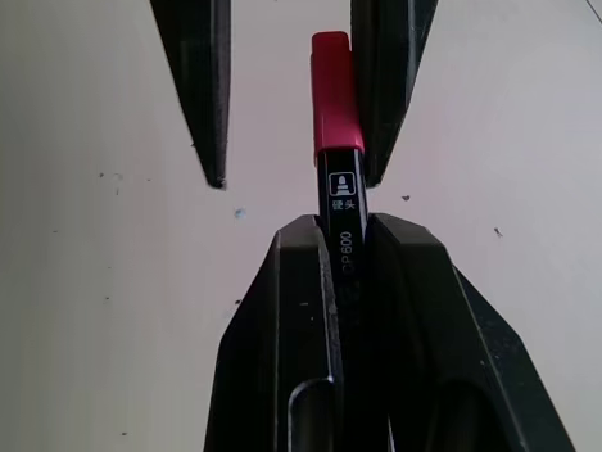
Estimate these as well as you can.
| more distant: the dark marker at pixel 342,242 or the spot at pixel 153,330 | The spot at pixel 153,330. |
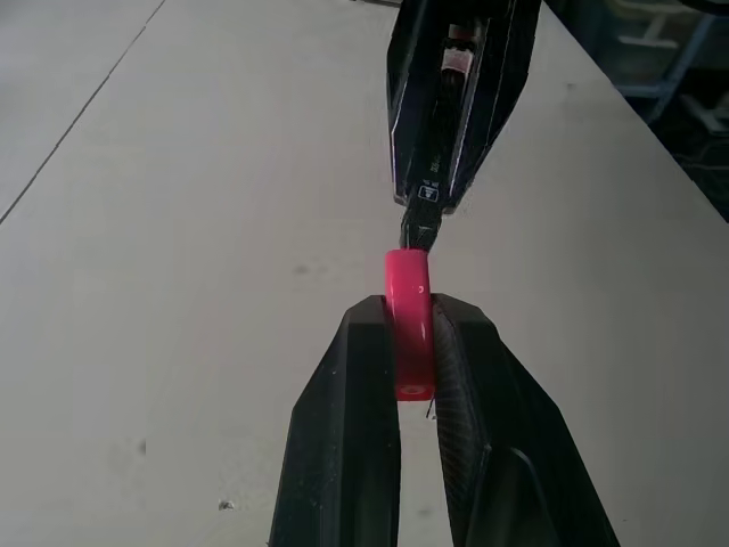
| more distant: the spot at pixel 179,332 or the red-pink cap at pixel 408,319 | The spot at pixel 179,332. |
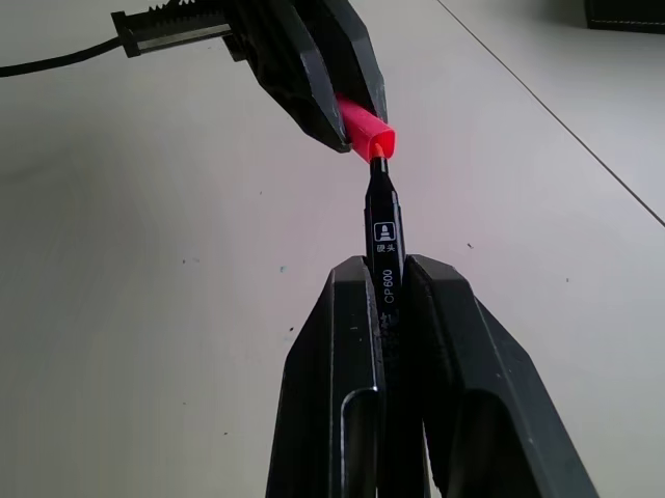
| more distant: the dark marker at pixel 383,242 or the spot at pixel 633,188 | The spot at pixel 633,188. |
